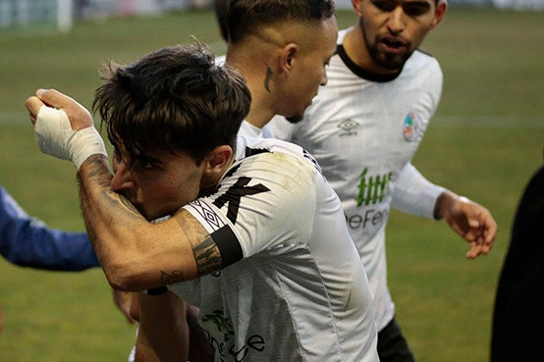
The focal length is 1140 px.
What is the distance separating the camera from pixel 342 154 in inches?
164

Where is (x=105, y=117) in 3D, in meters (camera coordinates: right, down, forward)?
(-0.35, -0.13, 2.38)

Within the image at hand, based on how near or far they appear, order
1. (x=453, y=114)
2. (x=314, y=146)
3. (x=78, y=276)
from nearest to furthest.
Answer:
(x=314, y=146), (x=78, y=276), (x=453, y=114)

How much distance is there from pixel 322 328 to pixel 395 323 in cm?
173

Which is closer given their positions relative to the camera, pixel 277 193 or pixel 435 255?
pixel 277 193

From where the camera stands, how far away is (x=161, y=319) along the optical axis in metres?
2.79

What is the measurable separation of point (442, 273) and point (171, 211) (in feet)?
21.4

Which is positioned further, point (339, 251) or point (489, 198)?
point (489, 198)

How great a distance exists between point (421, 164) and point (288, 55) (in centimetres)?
969

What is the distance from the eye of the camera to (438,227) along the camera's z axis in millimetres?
10294

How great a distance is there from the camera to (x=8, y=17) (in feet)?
101

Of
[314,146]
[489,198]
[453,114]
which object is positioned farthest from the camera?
[453,114]

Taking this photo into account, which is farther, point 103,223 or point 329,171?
point 329,171

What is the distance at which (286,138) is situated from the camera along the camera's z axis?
3949 mm

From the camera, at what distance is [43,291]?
8.34 m

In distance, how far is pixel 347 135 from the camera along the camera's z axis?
4.19 meters

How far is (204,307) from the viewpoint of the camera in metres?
2.60

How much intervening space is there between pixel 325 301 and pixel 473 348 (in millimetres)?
4680

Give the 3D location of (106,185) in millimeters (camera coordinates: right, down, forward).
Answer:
(-351, 11, 2406)

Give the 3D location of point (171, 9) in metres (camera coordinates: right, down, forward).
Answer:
(-3.66, -6.26, 41.29)

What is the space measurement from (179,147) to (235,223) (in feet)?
0.64

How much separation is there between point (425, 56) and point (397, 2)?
0.48 metres

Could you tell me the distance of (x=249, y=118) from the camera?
3.09m
